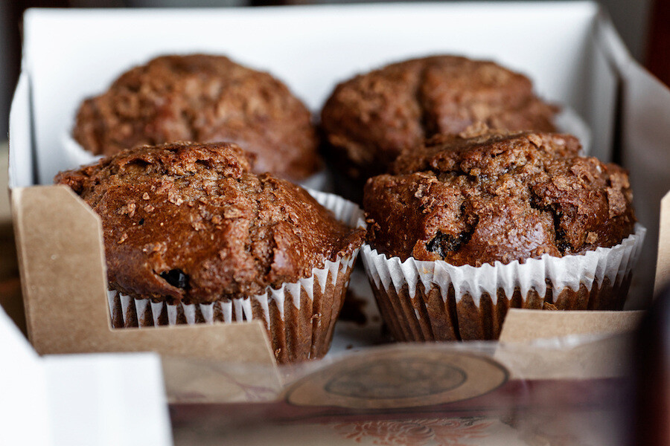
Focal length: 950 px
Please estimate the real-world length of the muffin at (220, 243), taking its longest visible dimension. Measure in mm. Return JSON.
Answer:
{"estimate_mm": 82}
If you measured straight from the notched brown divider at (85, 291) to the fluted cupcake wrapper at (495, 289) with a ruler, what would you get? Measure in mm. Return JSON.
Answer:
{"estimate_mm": 106}
